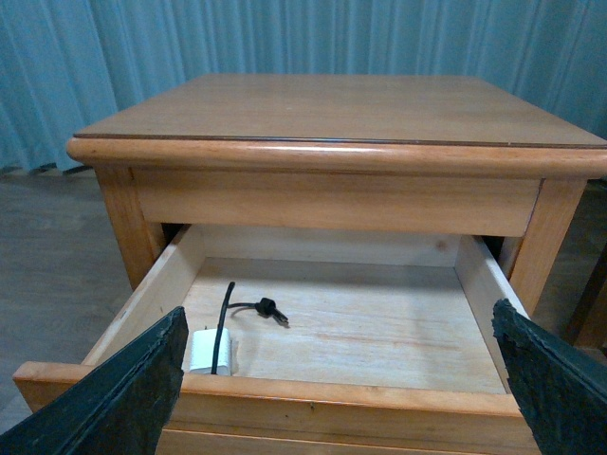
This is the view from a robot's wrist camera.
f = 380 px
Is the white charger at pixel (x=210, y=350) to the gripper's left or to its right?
Pretty sure it's left.
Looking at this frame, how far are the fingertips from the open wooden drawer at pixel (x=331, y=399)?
The open wooden drawer at pixel (x=331, y=399) is 5.5 inches away.
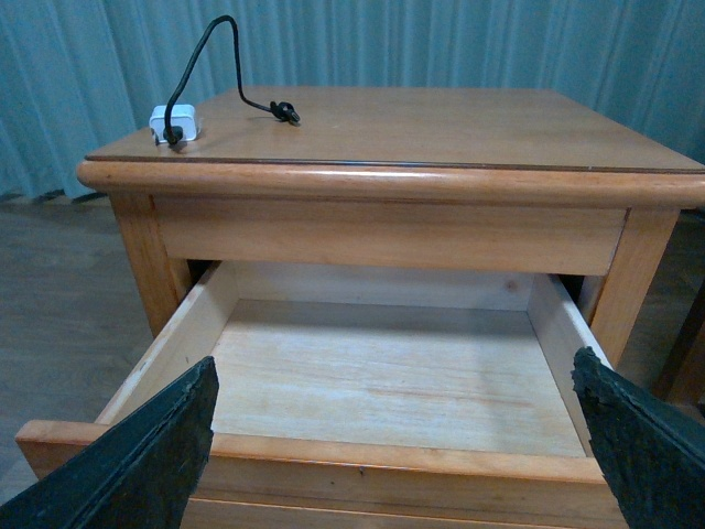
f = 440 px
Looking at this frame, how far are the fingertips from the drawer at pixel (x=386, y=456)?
The drawer at pixel (x=386, y=456) is 5.6 inches away.
